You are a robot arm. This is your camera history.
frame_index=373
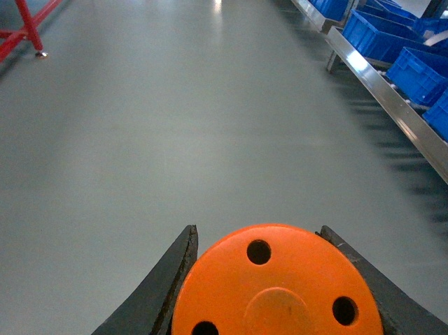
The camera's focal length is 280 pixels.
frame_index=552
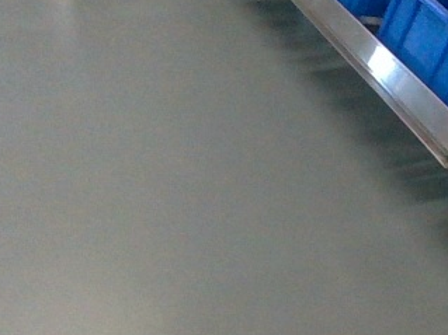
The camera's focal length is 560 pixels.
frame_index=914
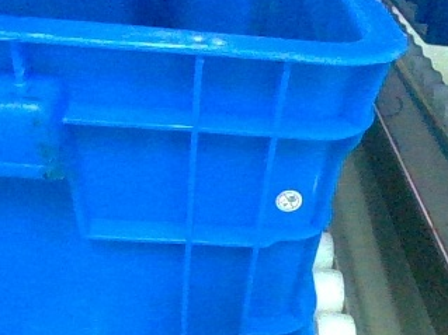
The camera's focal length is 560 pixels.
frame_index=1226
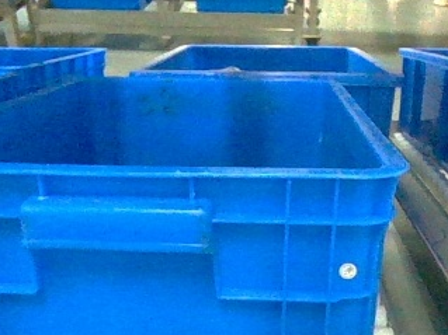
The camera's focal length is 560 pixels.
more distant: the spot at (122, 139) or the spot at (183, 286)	the spot at (122, 139)
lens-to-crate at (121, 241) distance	0.31 m
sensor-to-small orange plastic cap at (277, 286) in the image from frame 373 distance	0.06 m
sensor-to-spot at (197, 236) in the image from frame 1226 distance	0.30 m
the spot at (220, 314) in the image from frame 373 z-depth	0.06 m
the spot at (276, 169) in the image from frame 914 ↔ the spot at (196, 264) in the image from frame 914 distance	0.05 m
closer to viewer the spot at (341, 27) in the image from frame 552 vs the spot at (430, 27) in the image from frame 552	the spot at (430, 27) in the image from frame 552
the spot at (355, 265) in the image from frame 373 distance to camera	0.10 m
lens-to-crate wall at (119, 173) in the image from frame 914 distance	0.19 m
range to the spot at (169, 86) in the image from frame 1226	0.72 m
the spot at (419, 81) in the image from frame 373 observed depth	1.44 m
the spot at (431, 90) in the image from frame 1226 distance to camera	0.96 m
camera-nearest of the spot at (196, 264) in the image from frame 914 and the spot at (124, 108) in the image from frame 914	the spot at (124, 108) in the image from frame 914
